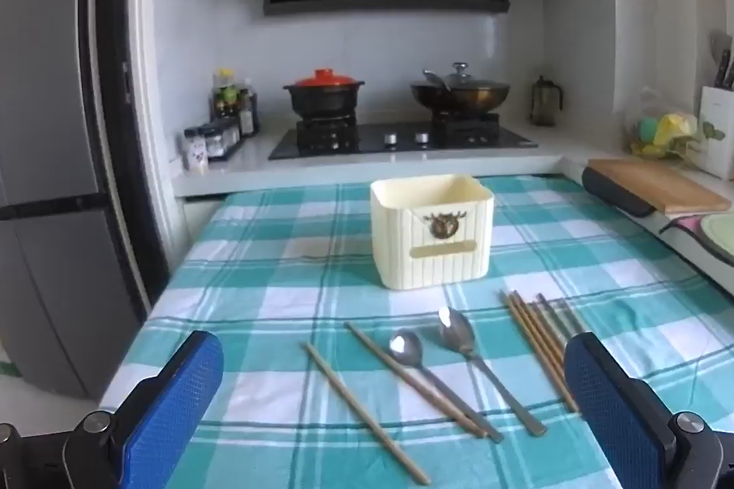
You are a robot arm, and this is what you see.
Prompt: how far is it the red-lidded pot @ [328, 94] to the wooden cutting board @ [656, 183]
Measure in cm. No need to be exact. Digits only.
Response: 88

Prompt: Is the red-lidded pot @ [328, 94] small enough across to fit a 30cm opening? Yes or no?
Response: Yes.

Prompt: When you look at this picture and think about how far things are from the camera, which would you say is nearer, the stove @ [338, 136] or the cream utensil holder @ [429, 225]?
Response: cream utensil holder

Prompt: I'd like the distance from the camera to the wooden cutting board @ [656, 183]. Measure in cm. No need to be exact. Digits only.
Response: 73

